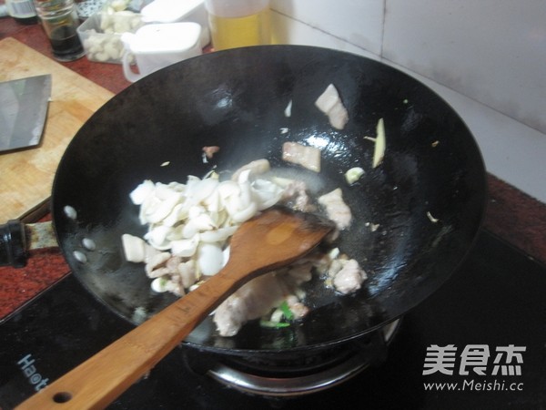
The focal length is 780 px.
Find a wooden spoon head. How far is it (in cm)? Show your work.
Location: (277, 239)
Edges: (229, 253), (330, 221)
Apparent span = sqrt((330 - 229)**2 + (253 - 221)**2) = 106 px
Actual span ~ 7.6 cm
Distance from the camera = focal length * actual span / apparent span = 780 * 7.6 / 106 = 55.9 cm
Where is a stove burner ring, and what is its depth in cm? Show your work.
Location: (298, 381)
Edges: (215, 379), (391, 339)
Apparent span = sqrt((391 - 215)**2 + (379 - 339)**2) = 180 px
Actual span ~ 12.5 cm
Distance from the camera = focal length * actual span / apparent span = 780 * 12.5 / 180 = 54.2 cm
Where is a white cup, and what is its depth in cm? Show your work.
Location: (159, 47)
Edges: (122, 61), (200, 32)
Apparent span = sqrt((200 - 122)**2 + (61 - 32)**2) = 83 px
Actual span ~ 7.7 cm
Distance from the camera = focal length * actual span / apparent span = 780 * 7.7 / 83 = 72.4 cm
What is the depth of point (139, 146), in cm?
63.0
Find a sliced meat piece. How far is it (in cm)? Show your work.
Location: (333, 107)
Edges: (325, 89), (342, 128)
Apparent span = sqrt((342 - 325)**2 + (128 - 89)**2) = 43 px
Actual span ~ 3.6 cm
Distance from the camera = focal length * actual span / apparent span = 780 * 3.6 / 43 = 65.3 cm
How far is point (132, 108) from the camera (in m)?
0.622
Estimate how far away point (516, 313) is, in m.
0.560
